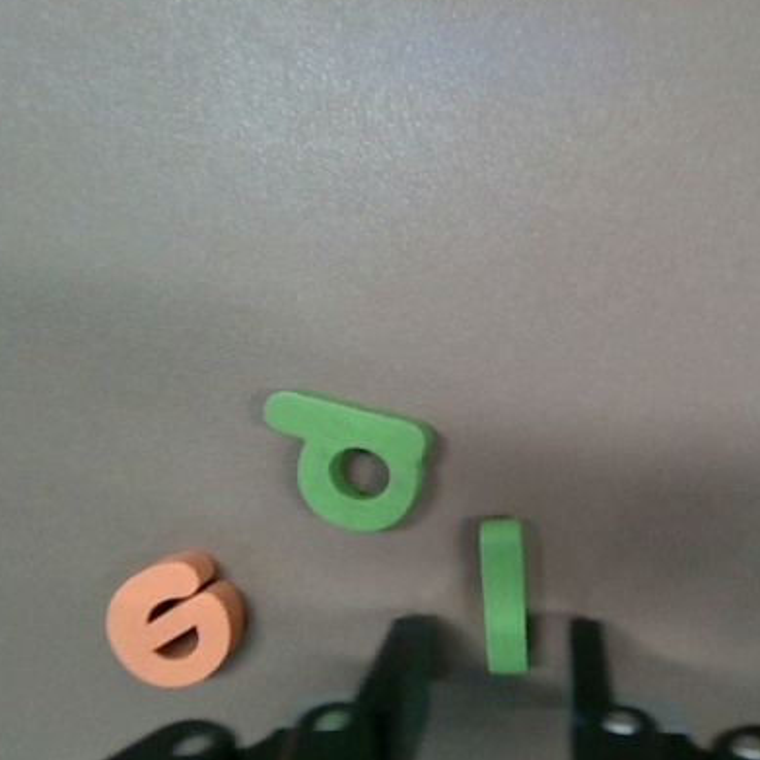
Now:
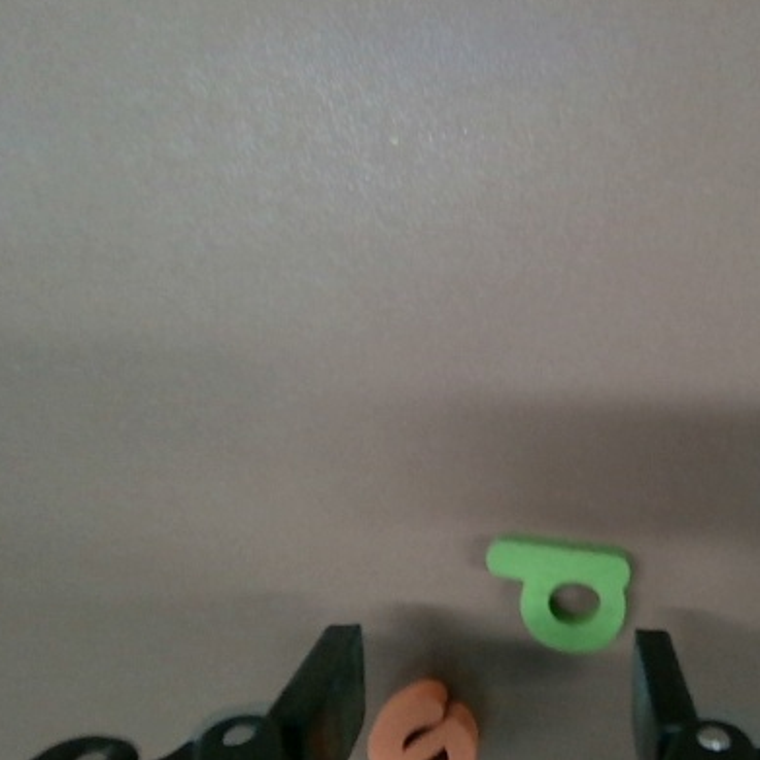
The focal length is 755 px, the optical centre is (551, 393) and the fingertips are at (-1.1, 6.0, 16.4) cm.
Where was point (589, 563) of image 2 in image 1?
[380, 429]
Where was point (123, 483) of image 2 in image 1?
out of view
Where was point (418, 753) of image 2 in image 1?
[164, 629]
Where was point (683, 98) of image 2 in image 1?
out of view
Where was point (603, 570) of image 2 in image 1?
[396, 438]
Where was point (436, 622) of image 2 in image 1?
[205, 483]
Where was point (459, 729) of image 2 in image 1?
[215, 606]
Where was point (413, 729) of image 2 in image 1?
[160, 601]
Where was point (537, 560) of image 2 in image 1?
[321, 418]
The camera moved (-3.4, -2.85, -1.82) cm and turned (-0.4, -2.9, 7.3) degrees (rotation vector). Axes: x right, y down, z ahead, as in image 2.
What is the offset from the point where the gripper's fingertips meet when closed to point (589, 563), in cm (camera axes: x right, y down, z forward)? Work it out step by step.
Match in image 1: (380, 429)
Lens distortion: small
Corrected for the turn = (380, 429) rotated by (0.4, 2.9, -7.3) degrees = (425, 442)
Parallax in x = 425 - 589 = -164 px
Pixels from centre = 425 - 551 = -126 px
Depth = (focal length × move right - pixels from centre × move ahead) / parallax = (755 × (-3.4) - (-126) × (-1.82)) / (-164) = (-2567 - 229.32) / (-164) = -2796.32 / (-164) = 17.1 cm
Right of the camera = (x - centre x) × depth / focal length = (589 - 551) × 17.1 / 755 = 0.9 cm
Down from the camera = (y - centre y) × depth / focal length = (563 - 393) × 17.1 / 755 = 3.9 cm
From the fingertips = (right, down, depth) - fingertips = (0.9, 3.9, 17.1) - (-1.1, 6.0, 16.4) = (2.0, -2.1, 0.7) cm
Between the fingers? no
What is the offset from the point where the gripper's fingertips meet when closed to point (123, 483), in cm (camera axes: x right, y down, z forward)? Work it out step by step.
Match in image 1: out of view, so can't triangulate
Depth ≈ 17.8 cm
Right of the camera = (x - centre x) × depth / focal length = (123 - 551) × 17.8 / 755 = -10.1 cm
Down from the camera = (y - centre y) × depth / focal length = (483 - 393) × 17.8 / 755 = 2.1 cm
From the fingertips = (right, down, depth) - fingertips = (-10.1, 2.1, 17.8) - (-1.1, 6.0, 16.4) = (-9.0, -3.9, 1.4) cm
Between the fingers? no
